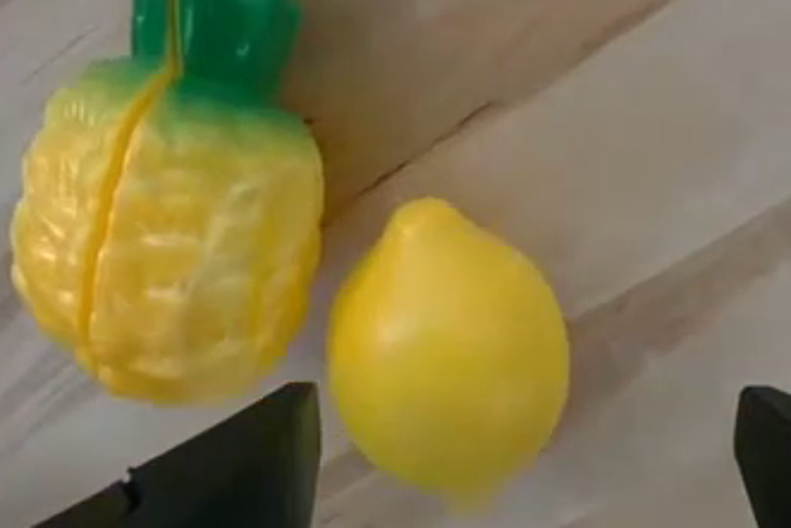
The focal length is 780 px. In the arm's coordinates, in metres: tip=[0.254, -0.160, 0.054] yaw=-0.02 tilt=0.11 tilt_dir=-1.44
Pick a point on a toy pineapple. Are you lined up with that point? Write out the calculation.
Toy pineapple: at (170, 228)
Where the gripper would land: (511, 292)
Offset right in the image ~ -0.059 m
Offset up in the image ~ 0.016 m
Image right, in the arm's axes = (cos(yaw), sin(yaw)) = (cos(-0.02), sin(-0.02)) = (1.000, -0.020)
Image up, in the arm's axes = (-sin(yaw), cos(yaw)) = (0.020, 1.000)
Move = offset right * image right + offset up * image up = -0.059 * (1.000, -0.020) + 0.016 * (0.020, 1.000) = (-0.059, 0.017) m
Target = tip + move = (0.254, -0.160) + (-0.059, 0.017) = (0.195, -0.143) m
Length of the move = sqrt((-0.059)**2 + 0.017**2) = 0.061 m
Lined up (within 0.02 m)? 0.061 >= 0.02, so no
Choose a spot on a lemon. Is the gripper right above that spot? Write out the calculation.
Lemon: at (448, 352)
Where the gripper would land: (511, 292)
Offset right in the image ~ -0.012 m
Offset up in the image ~ -0.007 m
Image right, in the arm's axes = (cos(yaw), sin(yaw)) = (cos(-0.02), sin(-0.02)) = (1.000, -0.020)
Image up, in the arm's axes = (-sin(yaw), cos(yaw)) = (0.020, 1.000)
Move = offset right * image right + offset up * image up = -0.012 * (1.000, -0.020) + (-0.007) * (0.020, 1.000) = (-0.012, -0.007) m
Target = tip + move = (0.254, -0.160) + (-0.012, -0.007) = (0.242, -0.167) m
Length of the move = sqrt((-0.012)**2 + (-0.007)**2) = 0.014 m
Lined up (within 0.02 m)? 0.014 < 0.02, so yes
